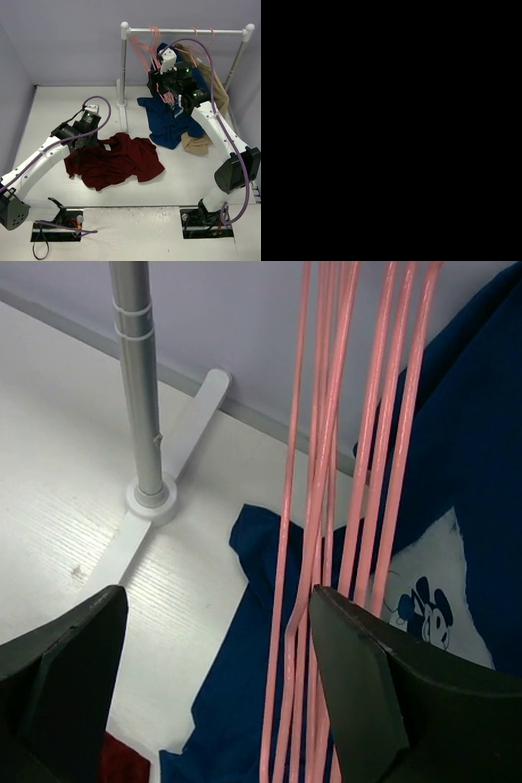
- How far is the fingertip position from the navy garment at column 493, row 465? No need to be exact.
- 23 cm
